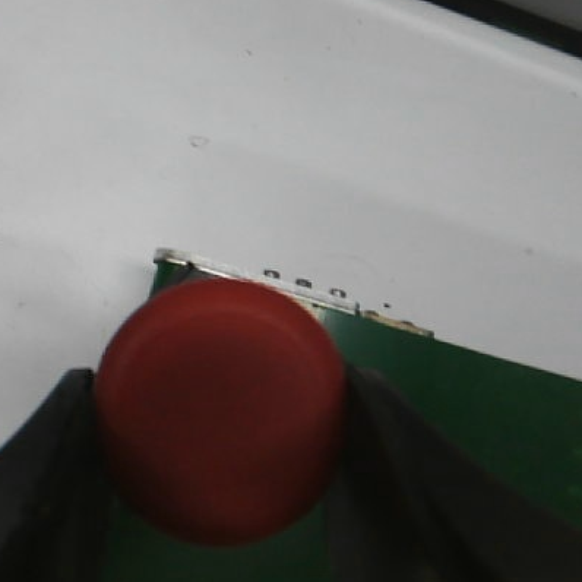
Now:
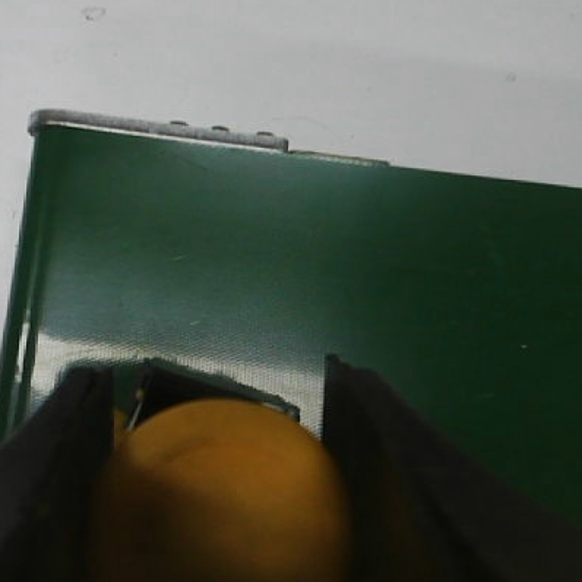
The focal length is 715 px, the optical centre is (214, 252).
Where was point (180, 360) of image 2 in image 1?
hidden
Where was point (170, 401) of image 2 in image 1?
hidden
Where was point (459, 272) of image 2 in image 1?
[477, 434]
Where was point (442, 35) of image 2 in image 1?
[479, 207]
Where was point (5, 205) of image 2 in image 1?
[99, 294]
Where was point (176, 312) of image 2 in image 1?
hidden
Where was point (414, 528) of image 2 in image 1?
on the gripper
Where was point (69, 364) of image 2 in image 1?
hidden
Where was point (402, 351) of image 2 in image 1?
hidden
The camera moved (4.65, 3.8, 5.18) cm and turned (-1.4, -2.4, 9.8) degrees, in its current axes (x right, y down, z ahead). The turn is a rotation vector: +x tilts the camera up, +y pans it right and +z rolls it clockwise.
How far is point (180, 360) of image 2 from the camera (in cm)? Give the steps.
Same point in image 1: hidden, so can't triangulate
Estimated depth ≈ 21.2 cm
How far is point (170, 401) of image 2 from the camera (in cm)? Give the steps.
Same point in image 1: hidden, so can't triangulate
Estimated depth ≈ 20.5 cm
